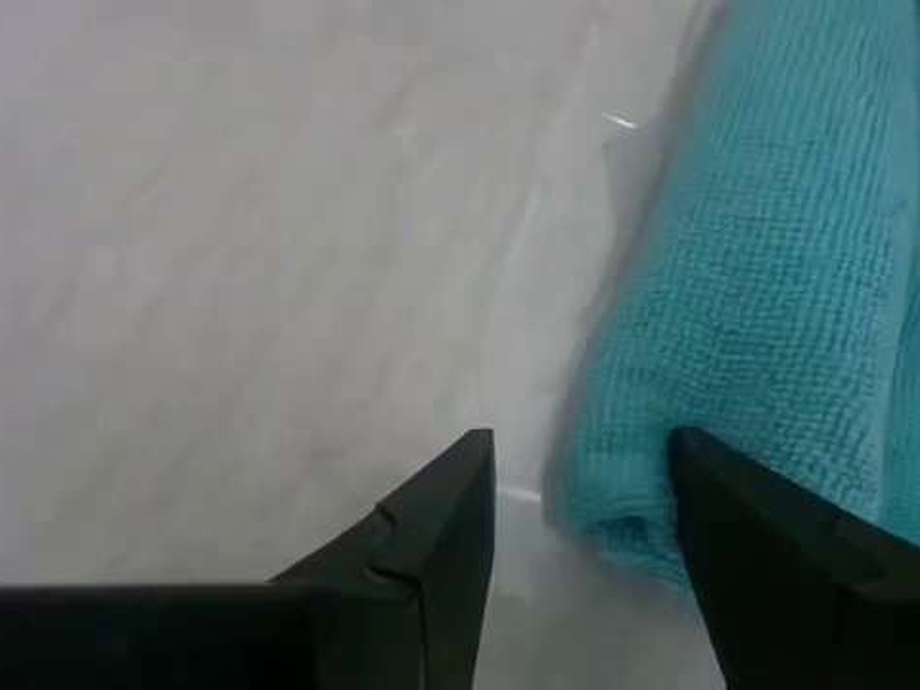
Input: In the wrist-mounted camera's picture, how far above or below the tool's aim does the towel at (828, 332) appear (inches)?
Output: up 0.7
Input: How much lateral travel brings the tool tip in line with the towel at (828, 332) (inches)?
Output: right 1.8
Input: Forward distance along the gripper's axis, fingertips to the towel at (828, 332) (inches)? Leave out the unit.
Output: 0.5
